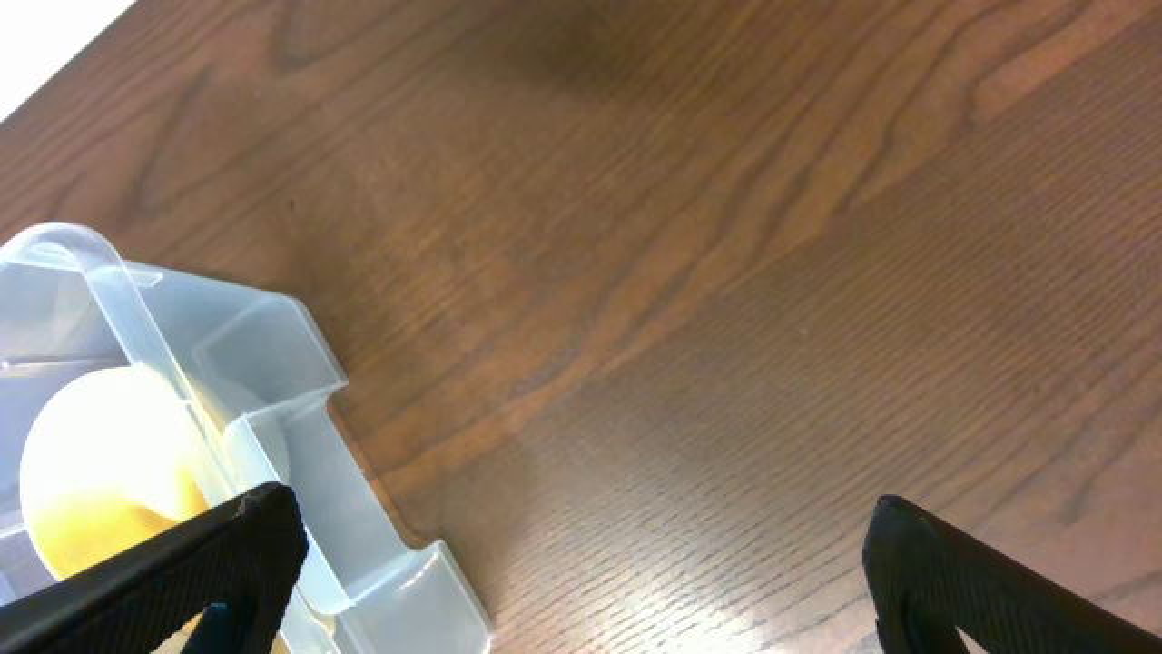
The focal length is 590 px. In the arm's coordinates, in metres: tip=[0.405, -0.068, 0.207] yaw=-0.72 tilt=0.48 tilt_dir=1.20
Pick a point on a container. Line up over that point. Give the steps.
Container: at (66, 311)
Spot straight below the gripper: (649, 399)
Offset right in the picture ≈ -0.245 m
Offset up in the picture ≈ 0.042 m
Picture right, in the arm's axes = (cos(yaw), sin(yaw)) = (cos(-0.72), sin(-0.72)) = (0.752, -0.659)
Picture up, in the arm's axes = (-sin(yaw), cos(yaw)) = (0.659, 0.752)
Move = offset right × picture right + offset up × picture up = -0.245 × (0.752, -0.659) + 0.042 × (0.659, 0.752) = (-0.157, 0.193) m
New position = tip + move = (0.405, -0.068) + (-0.157, 0.193) = (0.248, 0.125) m
Length of the move = √((-0.157)² + 0.193²) = 0.249 m
Already lined up (within 0.02 m)? 0.249 ≥ 0.02, so no
